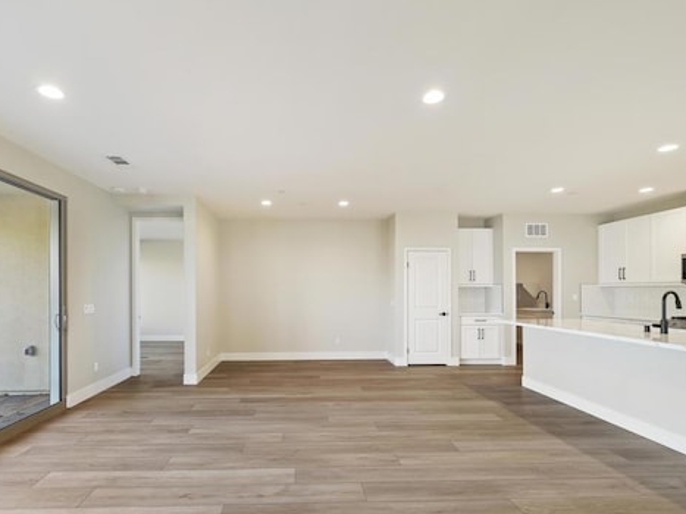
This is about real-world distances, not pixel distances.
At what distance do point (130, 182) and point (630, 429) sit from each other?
6.03 m

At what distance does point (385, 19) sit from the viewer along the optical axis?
6.09 feet

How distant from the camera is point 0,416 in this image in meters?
3.20

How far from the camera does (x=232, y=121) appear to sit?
285 cm

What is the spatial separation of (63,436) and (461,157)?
469cm

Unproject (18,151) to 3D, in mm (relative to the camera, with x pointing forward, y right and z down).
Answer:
(3249, -3121, -1005)

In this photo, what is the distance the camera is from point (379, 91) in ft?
8.29

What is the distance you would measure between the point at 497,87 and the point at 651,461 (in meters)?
3.08

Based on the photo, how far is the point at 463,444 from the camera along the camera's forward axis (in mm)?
3282

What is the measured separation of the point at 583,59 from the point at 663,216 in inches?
190

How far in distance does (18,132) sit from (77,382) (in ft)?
9.20

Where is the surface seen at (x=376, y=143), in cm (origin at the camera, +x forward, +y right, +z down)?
(343, 28, -103)

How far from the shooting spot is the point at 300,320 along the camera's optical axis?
6.92m

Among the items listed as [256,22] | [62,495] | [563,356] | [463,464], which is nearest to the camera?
[256,22]

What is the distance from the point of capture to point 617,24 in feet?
6.61

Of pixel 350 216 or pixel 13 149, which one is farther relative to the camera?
pixel 350 216

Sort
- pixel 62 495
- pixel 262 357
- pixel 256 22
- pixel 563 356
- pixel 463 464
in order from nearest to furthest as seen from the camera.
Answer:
pixel 256 22 < pixel 62 495 < pixel 463 464 < pixel 563 356 < pixel 262 357

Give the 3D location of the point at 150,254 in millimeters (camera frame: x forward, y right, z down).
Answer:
(9334, -5177, -52)

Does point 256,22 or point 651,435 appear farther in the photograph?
point 651,435

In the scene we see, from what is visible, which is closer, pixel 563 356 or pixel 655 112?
pixel 655 112

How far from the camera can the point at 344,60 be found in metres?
2.16

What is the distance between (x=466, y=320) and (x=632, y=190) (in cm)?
301

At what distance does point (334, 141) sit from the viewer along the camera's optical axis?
11.0 ft
